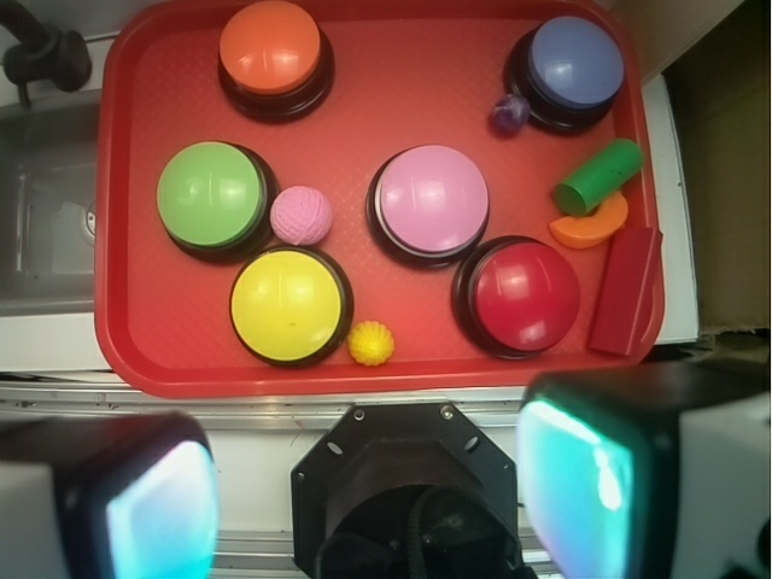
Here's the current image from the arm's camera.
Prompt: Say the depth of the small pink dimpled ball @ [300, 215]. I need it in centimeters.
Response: 26 centimeters

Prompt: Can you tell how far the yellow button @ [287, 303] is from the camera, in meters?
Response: 0.25 meters

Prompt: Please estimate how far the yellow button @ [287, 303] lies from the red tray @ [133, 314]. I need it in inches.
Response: 5 inches

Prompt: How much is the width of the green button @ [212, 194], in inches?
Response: 3 inches

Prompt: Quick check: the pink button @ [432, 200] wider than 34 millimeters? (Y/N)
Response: Y

